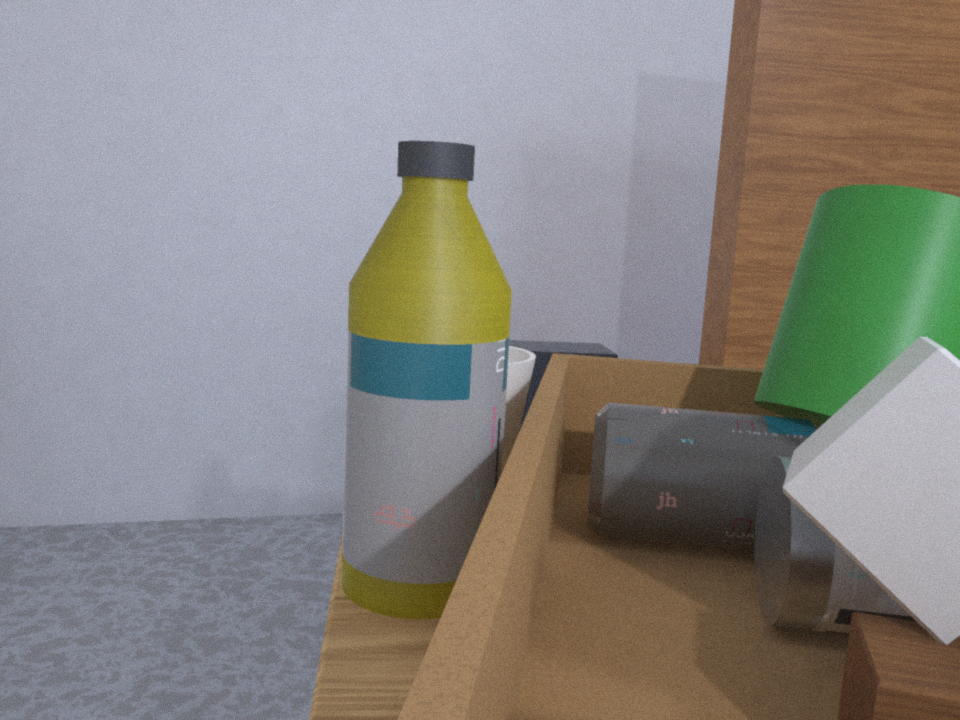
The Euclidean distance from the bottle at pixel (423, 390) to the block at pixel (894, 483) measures 15.8 centimetres.
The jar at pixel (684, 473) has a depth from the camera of 37.4 centimetres.
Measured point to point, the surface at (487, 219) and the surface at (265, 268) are 76.2 centimetres apart.
